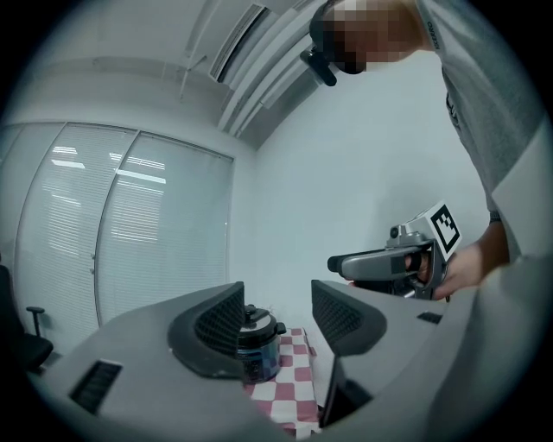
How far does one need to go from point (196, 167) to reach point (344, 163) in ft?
4.102

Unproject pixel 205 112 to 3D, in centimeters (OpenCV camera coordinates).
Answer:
(-89.2, -133.9, 124.2)

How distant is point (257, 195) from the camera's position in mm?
1346

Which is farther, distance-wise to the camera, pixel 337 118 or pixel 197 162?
pixel 197 162

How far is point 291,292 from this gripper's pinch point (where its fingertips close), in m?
0.825

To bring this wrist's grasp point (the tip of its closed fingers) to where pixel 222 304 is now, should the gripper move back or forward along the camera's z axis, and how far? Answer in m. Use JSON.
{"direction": "back", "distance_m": 0.047}

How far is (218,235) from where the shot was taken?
1.083 meters

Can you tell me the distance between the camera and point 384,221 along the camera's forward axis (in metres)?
0.456

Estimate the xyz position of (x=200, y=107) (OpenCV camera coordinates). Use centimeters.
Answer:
(-96.6, -141.6, 120.3)

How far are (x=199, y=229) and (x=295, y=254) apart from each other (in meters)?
0.801

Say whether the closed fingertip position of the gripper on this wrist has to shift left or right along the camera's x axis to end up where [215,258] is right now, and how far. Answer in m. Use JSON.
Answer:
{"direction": "left", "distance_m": 0.519}

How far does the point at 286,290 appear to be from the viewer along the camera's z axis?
0.839 meters

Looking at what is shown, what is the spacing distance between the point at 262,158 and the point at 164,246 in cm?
130.2

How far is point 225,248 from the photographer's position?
3.575 feet

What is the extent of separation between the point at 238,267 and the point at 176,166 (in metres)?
1.088

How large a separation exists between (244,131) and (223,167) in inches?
28.17

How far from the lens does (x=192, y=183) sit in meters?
1.043

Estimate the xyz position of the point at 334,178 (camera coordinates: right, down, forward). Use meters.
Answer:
(0.333, -0.232, 0.687)

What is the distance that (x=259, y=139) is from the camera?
164.5cm

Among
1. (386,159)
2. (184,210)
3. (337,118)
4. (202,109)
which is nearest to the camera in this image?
(386,159)

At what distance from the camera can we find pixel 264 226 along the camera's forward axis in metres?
1.153

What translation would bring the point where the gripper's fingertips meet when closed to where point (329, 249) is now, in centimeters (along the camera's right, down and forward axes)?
(27.4, 10.7, 54.2)

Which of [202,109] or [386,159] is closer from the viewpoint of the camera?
[386,159]

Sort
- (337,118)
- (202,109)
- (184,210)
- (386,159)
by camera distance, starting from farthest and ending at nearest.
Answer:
(202,109) → (184,210) → (337,118) → (386,159)

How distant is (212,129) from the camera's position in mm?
1273

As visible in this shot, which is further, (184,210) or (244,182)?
(244,182)

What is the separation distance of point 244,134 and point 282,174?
3.397 ft
